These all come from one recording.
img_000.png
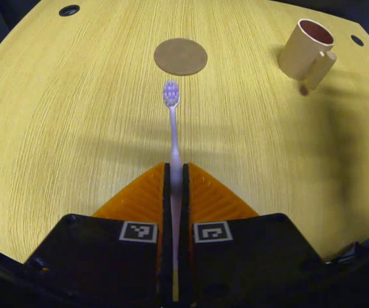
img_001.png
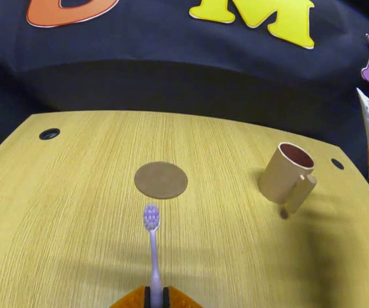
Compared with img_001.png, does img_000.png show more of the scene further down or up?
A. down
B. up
A

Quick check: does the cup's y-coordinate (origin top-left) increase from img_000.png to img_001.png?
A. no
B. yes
B

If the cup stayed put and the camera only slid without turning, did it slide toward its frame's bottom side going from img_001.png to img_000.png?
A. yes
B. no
A

